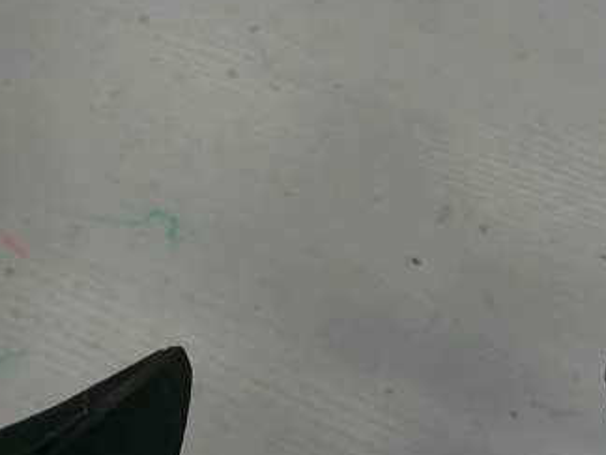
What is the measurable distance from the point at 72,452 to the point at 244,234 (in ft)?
0.612

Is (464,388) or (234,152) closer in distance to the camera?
(464,388)

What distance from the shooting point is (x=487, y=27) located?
0.876 feet

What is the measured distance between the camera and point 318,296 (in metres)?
0.277

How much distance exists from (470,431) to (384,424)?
3.2 centimetres

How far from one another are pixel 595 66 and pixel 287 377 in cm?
16.2

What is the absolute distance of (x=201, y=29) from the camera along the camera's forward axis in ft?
0.955

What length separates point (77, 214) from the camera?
0.979 feet

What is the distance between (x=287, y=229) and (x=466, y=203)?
0.222ft

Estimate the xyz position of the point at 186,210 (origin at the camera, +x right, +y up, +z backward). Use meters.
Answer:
(-0.044, 0.006, -0.289)

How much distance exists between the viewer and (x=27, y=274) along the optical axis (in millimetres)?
302

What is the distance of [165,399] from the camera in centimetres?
13.6

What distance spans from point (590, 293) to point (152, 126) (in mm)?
176

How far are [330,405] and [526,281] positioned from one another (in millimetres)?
86

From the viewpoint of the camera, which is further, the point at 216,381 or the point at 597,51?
the point at 216,381

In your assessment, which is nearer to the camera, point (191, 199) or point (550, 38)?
point (550, 38)

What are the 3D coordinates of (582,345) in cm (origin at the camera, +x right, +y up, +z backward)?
(10.1, -4.3, -25.5)

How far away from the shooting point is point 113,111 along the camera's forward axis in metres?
0.297

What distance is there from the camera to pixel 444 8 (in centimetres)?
27.1

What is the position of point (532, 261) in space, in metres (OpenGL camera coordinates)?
(0.083, -0.012, -0.260)

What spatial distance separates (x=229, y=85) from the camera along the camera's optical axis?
0.943 ft
